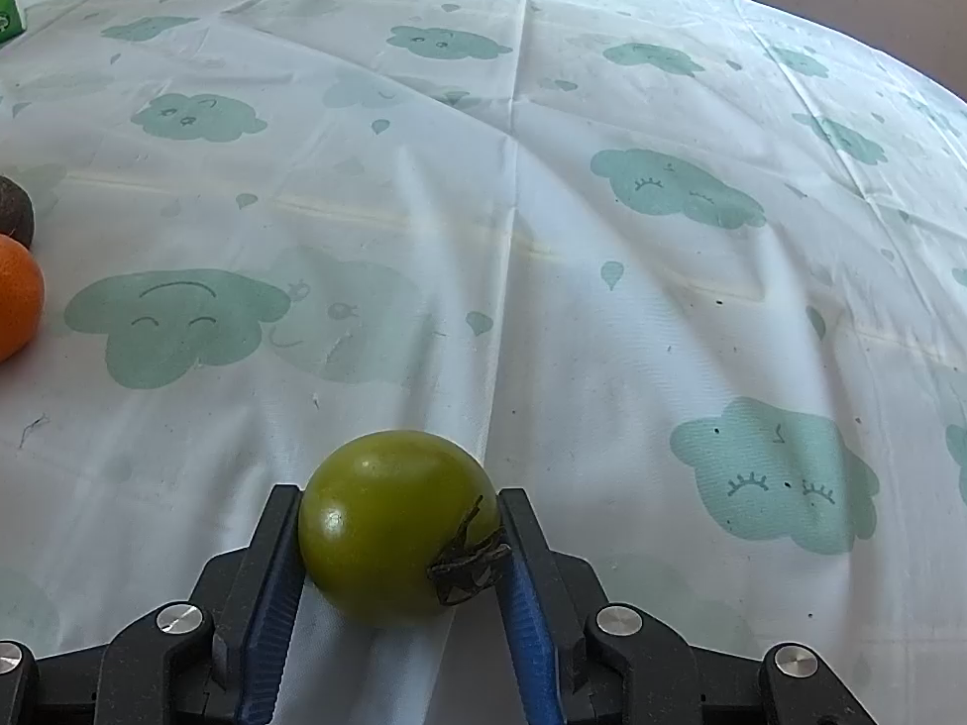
the green tomato width across (centimetres) = 4
the green tomato z-depth (centimetres) = 10
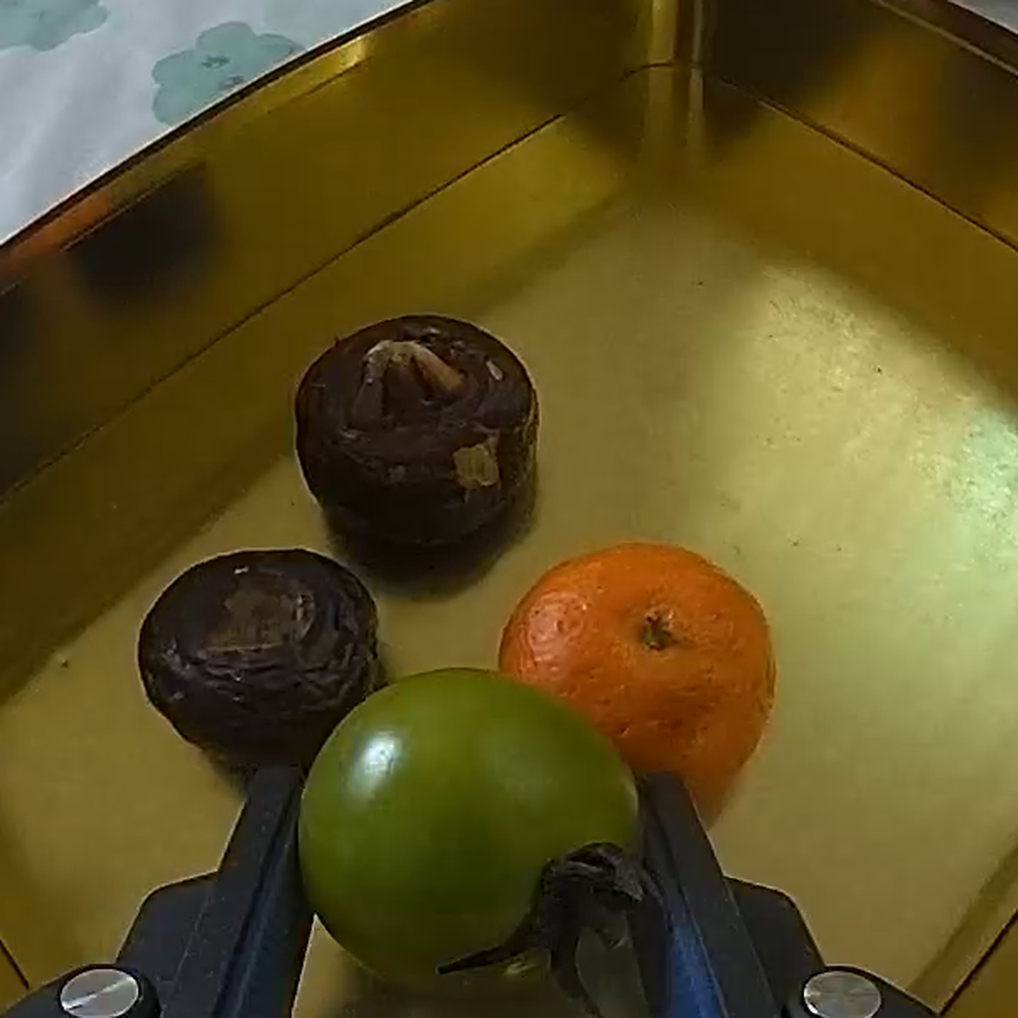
the green tomato z-depth (centimetres) = 10
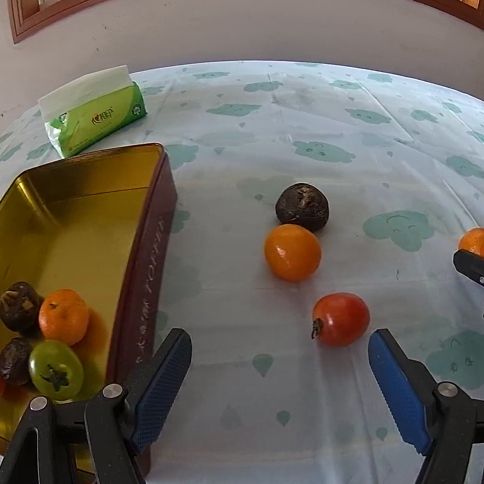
the red tomato z-depth (centimetres) = 15
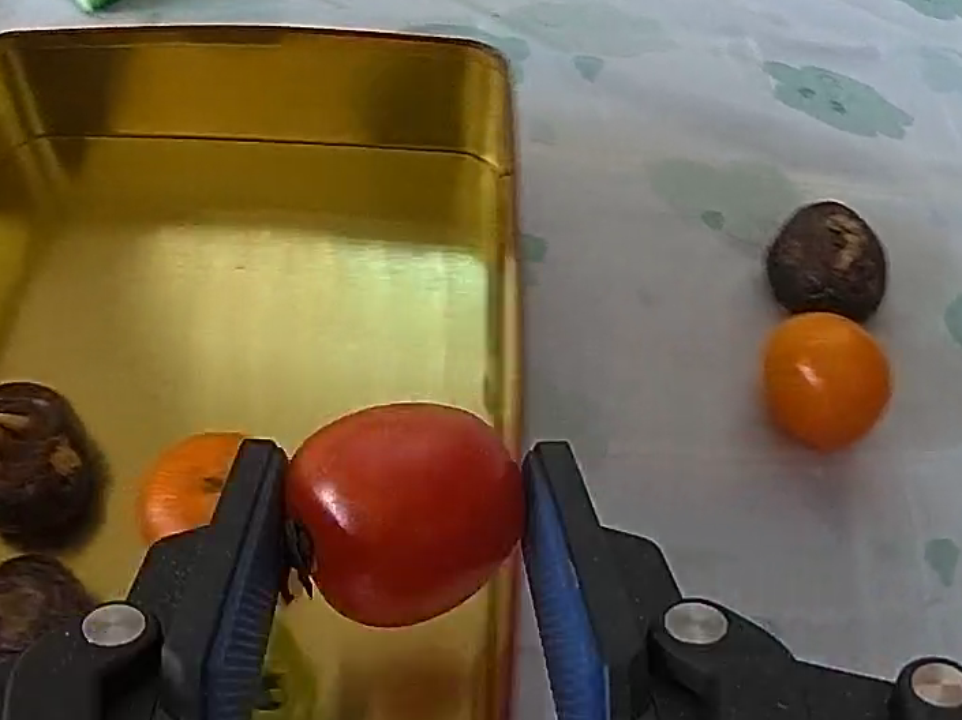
the gold tin z-depth (centimetres) = 27
